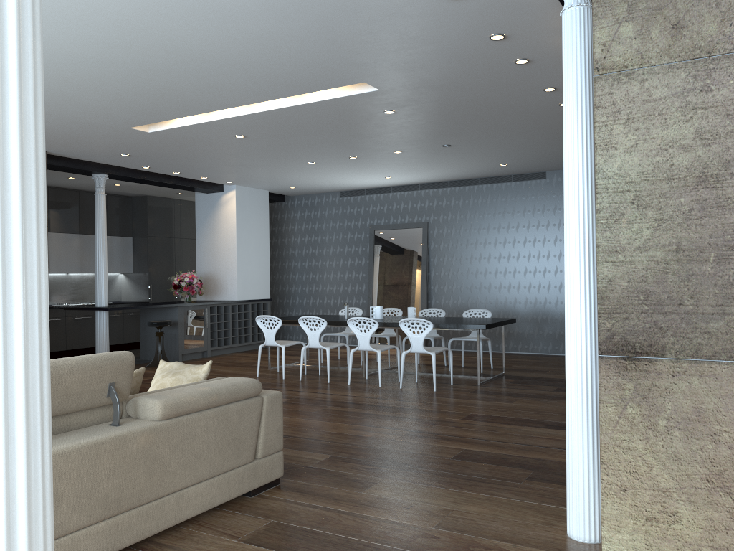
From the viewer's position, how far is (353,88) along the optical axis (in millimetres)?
5895

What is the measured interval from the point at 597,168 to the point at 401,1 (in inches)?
86.3

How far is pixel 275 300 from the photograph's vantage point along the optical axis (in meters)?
13.2

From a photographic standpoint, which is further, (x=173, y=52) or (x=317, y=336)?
(x=317, y=336)

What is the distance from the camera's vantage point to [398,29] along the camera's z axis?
4371 mm

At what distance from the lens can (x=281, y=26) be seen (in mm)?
4276

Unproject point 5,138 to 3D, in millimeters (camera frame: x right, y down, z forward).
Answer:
(-326, -123, 573)

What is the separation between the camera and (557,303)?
10.3m

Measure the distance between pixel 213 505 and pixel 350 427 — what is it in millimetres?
2172

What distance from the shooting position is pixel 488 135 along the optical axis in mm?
7676

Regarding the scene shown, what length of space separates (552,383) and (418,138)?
3.37m

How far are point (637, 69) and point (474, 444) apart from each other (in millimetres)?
3367

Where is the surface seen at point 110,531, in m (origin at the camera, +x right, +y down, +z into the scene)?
(-1.17, 1.17, 2.90)

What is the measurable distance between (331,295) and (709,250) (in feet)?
34.6

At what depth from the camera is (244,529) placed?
10.8 feet

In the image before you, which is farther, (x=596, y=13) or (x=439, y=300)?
(x=439, y=300)

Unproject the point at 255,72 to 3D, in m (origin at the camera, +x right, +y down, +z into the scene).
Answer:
(-0.92, -1.67, 5.23)

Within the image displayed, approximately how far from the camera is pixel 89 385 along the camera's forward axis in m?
3.03

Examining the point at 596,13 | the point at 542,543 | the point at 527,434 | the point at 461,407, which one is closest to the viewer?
the point at 596,13

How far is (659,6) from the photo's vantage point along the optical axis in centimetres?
218

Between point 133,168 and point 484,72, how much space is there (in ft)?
20.1

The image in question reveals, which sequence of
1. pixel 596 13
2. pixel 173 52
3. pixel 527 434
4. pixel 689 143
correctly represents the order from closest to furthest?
pixel 689 143 < pixel 596 13 < pixel 173 52 < pixel 527 434

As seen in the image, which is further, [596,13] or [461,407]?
[461,407]
